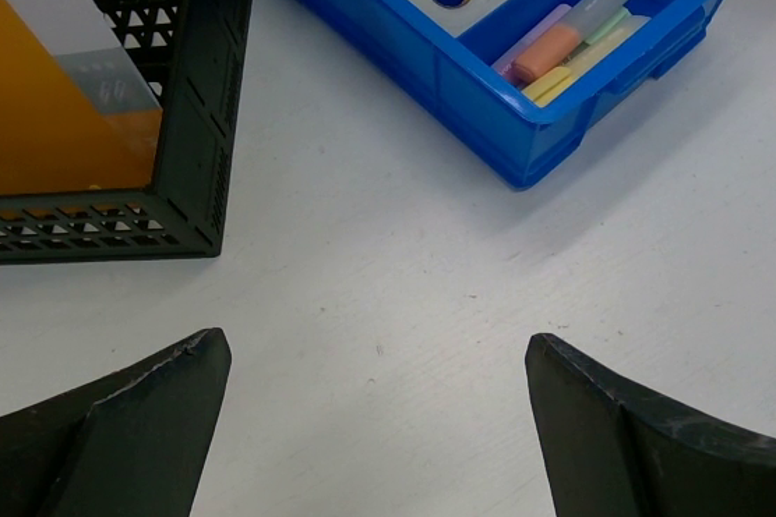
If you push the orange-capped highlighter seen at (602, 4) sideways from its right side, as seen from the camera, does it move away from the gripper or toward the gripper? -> toward the gripper
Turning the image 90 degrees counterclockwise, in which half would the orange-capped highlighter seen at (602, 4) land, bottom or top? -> top
